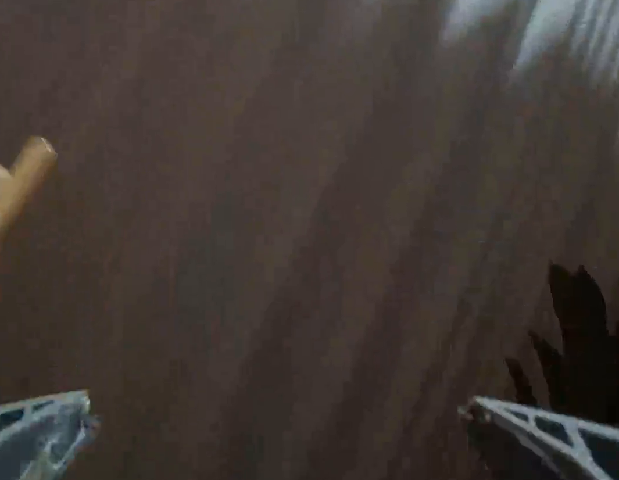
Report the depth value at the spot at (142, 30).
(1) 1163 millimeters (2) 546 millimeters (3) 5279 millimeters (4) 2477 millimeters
1
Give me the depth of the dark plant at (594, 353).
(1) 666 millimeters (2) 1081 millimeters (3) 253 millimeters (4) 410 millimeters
2
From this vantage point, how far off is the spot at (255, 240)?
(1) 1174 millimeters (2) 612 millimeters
1
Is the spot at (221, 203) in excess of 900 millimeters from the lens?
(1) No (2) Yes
2
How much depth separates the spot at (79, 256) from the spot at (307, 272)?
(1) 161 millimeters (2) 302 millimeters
1
